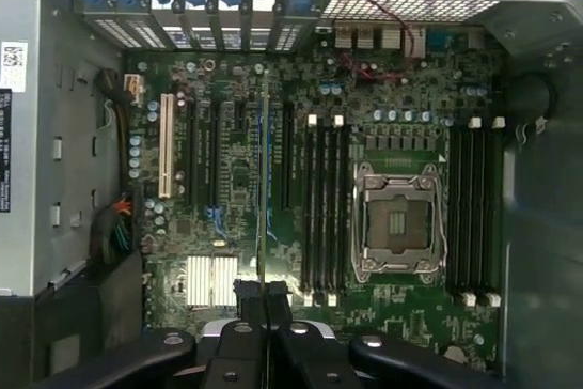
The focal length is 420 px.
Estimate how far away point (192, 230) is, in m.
0.363
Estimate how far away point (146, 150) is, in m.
0.362
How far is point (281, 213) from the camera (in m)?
0.362
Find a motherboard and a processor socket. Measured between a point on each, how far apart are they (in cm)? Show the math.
Motherboard: pixel (332, 170), depth ≈ 36.0 cm
Processor socket: pixel (398, 235), depth ≈ 35.8 cm
Gap in the image plane ≈ 7.9 cm
Depth gap = 36.0 − 35.8 = 0.2 cm
Straight-line distance = √(gap in the image plane² + depth gap²) = √(7.9² + 0.2²) = 7.9 cm
